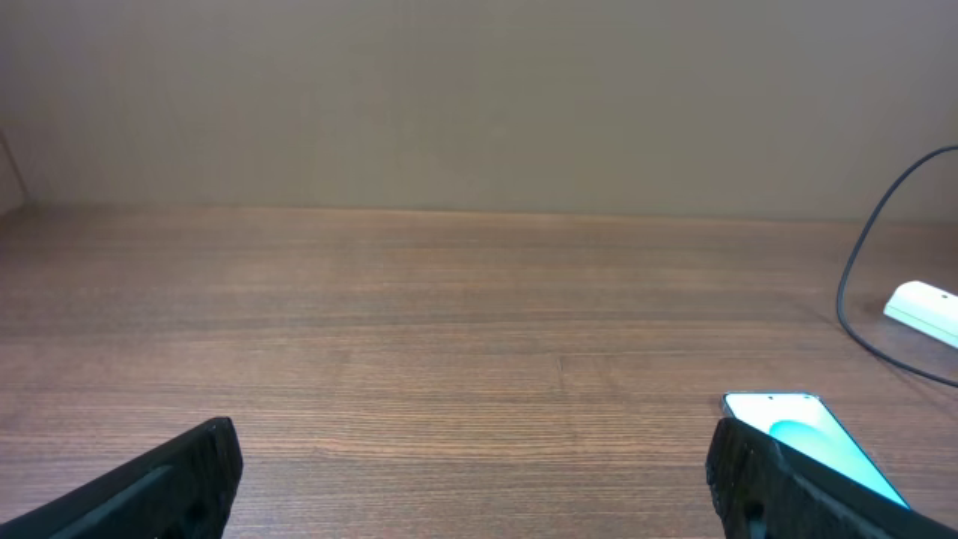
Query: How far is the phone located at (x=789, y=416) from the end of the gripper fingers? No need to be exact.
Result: Estimated at 13 inches.
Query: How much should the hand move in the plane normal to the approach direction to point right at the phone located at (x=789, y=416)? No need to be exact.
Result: It's 8 inches right and 6 inches down in the gripper's frame.
